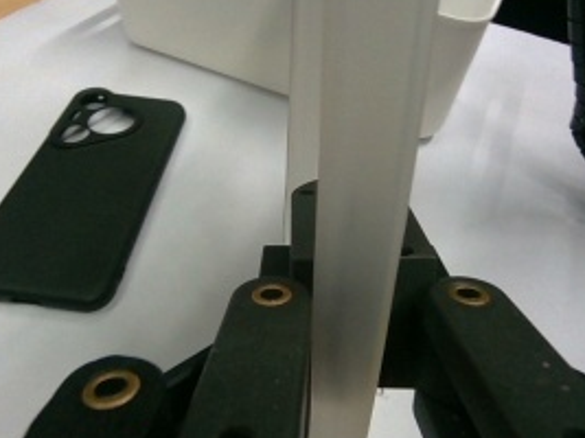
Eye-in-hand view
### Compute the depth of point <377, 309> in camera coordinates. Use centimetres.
Somewhere near 7.3 cm.

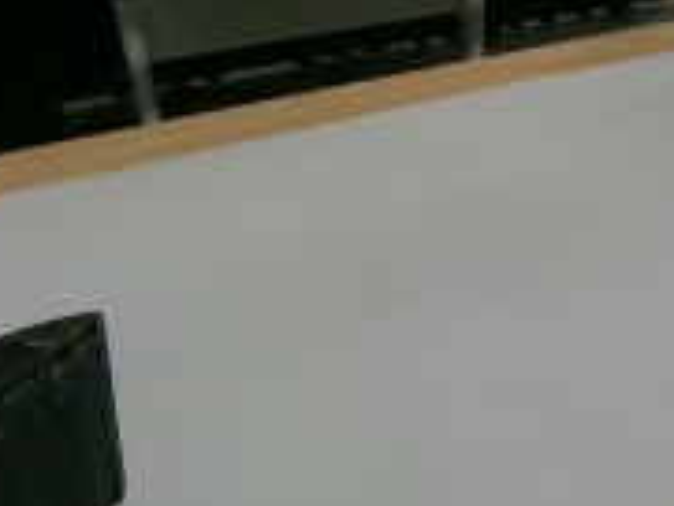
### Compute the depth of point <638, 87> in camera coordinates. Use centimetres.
Somewhere near 44.1 cm.

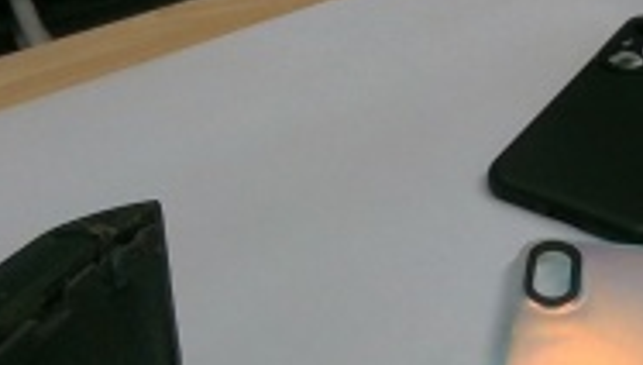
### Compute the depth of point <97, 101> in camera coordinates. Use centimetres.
Somewhere near 39.0 cm.

